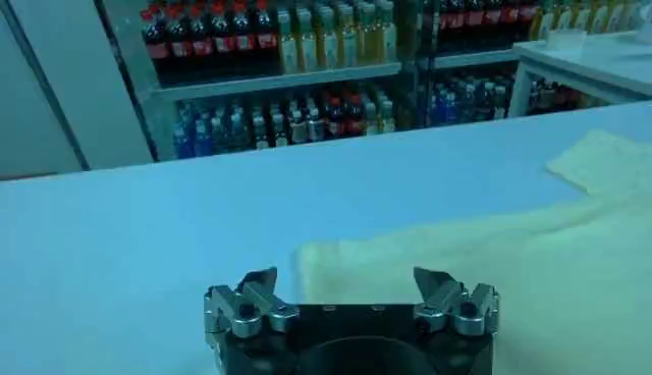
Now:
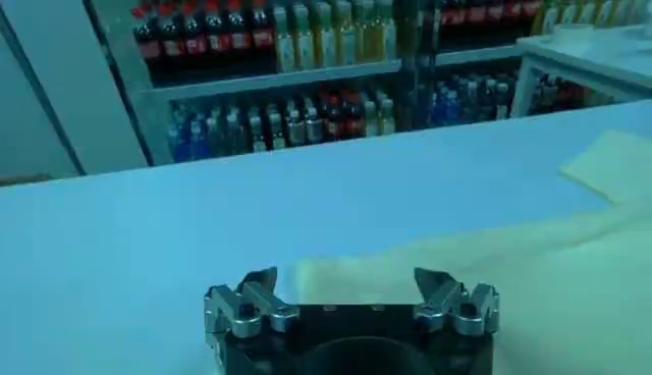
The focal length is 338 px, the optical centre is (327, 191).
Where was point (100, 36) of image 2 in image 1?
[110, 36]
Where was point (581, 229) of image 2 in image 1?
[553, 210]
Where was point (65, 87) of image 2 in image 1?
[75, 87]
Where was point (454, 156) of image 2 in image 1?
[441, 147]
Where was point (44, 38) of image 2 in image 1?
[56, 40]
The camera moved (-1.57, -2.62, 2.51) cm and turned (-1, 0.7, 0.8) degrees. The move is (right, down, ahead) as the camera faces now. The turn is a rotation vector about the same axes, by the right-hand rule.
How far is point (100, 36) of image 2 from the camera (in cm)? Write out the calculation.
Match in image 1: (110, 36)
Lens distortion: small
With the camera's turn undone = (110, 36) rotated by (1, -0.7, -0.8) degrees = (100, 31)
Disparity in y = 31 - 36 = -5 px, too small to triangulate
Estimated depth ~ 93.8 cm
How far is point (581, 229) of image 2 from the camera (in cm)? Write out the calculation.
Match in image 1: (553, 210)
Lens distortion: small
With the camera's turn undone = (553, 210) rotated by (1, -0.7, -0.8) degrees = (547, 201)
Disparity in x = 547 - 581 = -34 px
Pixels from centre = 547 - 327 = 220 px
Depth = (focal length * move right - pixels from centre * move ahead) / disparity = (338 * (-1.57) - 220 * 2.51) / (-34) = (-530.66 - 552.2) / (-34) = -1082.86 / (-34) = 31.8 cm
